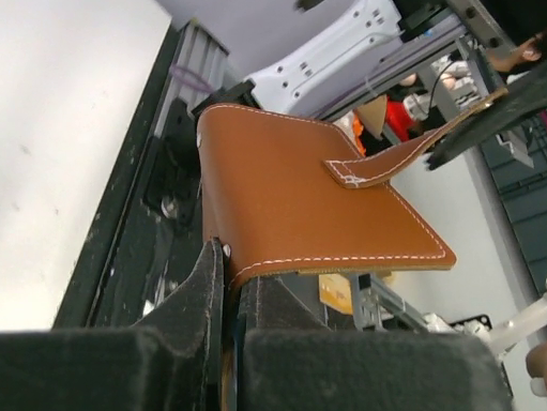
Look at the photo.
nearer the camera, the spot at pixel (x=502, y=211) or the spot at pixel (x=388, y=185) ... the spot at pixel (x=388, y=185)
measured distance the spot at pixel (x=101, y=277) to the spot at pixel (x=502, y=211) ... 2.40 m
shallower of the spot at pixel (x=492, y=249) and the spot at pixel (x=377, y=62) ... the spot at pixel (x=377, y=62)
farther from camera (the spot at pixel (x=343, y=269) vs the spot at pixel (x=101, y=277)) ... the spot at pixel (x=101, y=277)
